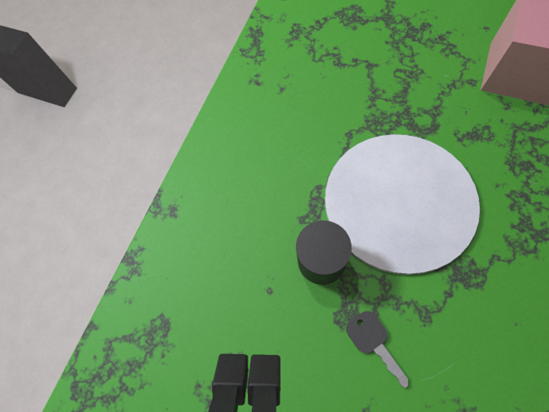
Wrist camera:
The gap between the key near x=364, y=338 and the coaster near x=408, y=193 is 2.8 centimetres.
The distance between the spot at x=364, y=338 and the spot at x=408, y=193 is 10.3 centimetres.
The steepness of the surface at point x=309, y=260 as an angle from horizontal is 0°.
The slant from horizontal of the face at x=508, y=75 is 90°.
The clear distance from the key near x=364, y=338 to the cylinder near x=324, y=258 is 2.6 centimetres.
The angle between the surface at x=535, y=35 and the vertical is 90°.
